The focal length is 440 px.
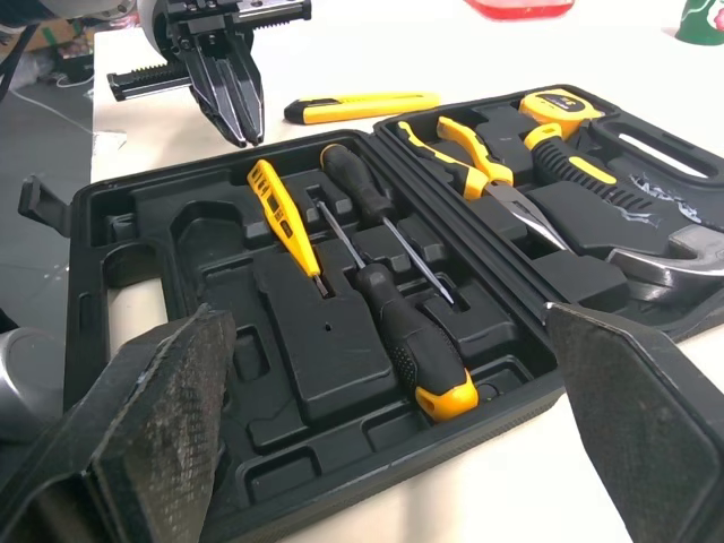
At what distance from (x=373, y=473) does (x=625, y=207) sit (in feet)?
0.678

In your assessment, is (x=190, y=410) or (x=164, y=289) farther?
(x=164, y=289)

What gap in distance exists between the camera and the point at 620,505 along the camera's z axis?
2.92 inches

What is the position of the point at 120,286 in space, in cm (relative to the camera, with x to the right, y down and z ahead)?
(-13.1, 0.6, 23.8)

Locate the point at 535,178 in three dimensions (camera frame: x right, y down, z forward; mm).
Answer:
(113, -65, 297)

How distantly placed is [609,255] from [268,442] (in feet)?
0.603

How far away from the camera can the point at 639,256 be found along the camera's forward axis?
8.56 inches

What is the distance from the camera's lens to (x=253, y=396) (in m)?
0.185

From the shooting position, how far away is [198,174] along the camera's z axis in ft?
0.943

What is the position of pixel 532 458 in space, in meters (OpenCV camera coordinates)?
(0.063, 0.069, 0.168)

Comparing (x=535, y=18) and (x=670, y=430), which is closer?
(x=670, y=430)

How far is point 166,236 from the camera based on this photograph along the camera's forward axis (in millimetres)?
246

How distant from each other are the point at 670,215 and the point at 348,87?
31.6 cm

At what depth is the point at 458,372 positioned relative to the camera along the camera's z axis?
17.4cm

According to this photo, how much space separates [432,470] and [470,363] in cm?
4.8

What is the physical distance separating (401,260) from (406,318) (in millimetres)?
46

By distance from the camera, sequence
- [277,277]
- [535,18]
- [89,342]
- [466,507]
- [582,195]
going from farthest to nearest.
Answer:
[535,18], [582,195], [277,277], [89,342], [466,507]

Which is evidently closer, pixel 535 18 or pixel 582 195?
pixel 582 195

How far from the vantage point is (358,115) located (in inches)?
15.72

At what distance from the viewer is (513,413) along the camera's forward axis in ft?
0.532

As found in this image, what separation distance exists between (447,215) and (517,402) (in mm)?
115

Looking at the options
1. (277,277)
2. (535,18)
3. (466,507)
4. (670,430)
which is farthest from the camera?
(535,18)

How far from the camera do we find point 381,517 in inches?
6.12
